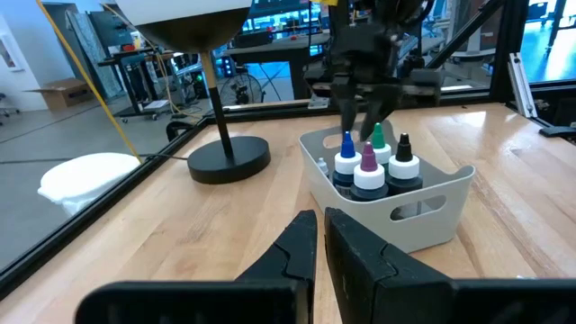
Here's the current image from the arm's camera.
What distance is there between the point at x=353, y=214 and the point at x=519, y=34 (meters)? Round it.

0.65 meters

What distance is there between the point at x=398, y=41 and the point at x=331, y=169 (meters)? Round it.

0.19 meters

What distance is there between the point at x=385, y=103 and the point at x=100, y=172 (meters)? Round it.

1.27 meters

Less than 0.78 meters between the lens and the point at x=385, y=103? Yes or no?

yes

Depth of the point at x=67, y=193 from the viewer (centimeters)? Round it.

110 centimeters

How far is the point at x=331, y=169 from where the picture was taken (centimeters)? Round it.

43 centimeters

